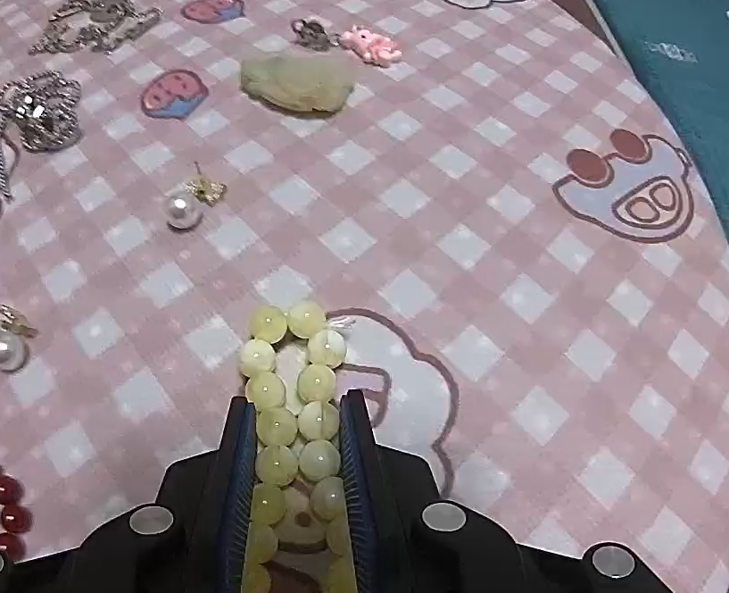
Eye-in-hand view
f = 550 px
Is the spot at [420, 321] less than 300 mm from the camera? Yes
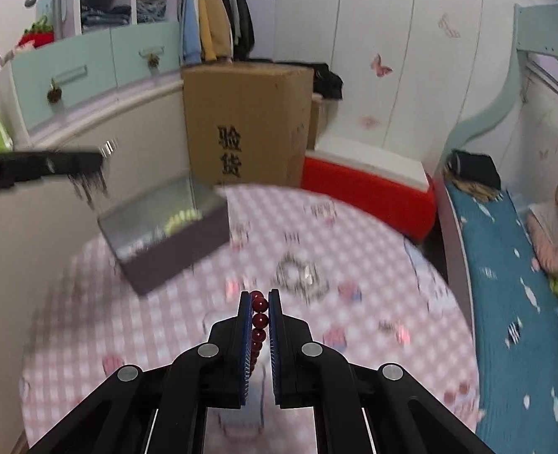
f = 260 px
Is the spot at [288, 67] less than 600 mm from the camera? No
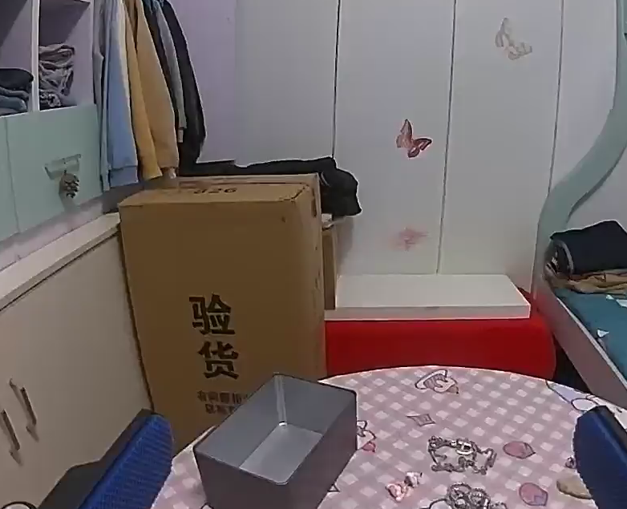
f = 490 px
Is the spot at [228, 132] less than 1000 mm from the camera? No
